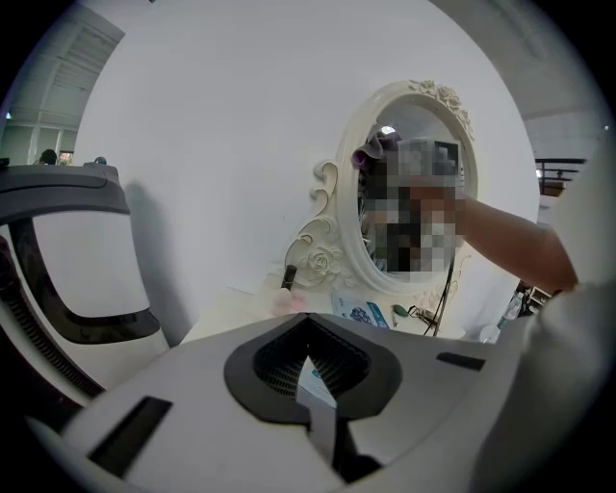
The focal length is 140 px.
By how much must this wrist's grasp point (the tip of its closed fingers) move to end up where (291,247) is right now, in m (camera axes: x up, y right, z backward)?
(0.046, -0.048, -0.234)

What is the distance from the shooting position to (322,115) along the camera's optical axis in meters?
0.268

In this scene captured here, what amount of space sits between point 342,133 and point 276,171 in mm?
175

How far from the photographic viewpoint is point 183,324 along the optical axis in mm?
471

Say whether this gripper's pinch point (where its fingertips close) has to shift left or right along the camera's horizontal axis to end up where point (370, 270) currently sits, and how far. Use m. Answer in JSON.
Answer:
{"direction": "right", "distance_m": 0.155}

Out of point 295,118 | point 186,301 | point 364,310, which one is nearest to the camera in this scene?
point 295,118

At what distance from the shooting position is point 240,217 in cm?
34.8

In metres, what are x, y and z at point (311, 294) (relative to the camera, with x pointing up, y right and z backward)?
(-0.128, 0.009, -0.364)

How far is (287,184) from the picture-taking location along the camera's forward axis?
1.046 ft

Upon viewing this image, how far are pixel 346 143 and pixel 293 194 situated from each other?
0.555 ft

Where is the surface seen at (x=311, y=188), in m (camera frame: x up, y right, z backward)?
(0.131, 0.008, -0.323)

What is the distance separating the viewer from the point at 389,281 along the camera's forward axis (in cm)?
37.5

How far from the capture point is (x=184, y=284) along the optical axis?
1.359 ft

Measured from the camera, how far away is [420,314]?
38.3 centimetres

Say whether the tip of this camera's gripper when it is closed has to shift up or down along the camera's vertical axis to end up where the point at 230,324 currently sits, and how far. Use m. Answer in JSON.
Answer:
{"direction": "down", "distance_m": 0.135}

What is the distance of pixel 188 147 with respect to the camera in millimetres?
284

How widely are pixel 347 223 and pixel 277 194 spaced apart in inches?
6.97

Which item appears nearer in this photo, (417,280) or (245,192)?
(245,192)

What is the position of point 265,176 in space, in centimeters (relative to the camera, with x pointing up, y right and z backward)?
(15.9, -9.9, -31.2)

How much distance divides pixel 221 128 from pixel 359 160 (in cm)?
34.7

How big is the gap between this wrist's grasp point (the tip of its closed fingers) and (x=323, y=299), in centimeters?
26.4

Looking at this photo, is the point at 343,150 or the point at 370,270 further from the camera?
the point at 370,270

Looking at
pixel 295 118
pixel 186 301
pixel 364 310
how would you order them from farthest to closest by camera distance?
1. pixel 186 301
2. pixel 364 310
3. pixel 295 118

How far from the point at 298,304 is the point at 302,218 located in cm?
20.5

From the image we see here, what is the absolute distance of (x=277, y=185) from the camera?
1.048ft

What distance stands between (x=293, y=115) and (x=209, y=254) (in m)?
0.435

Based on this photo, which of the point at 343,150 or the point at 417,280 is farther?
the point at 417,280
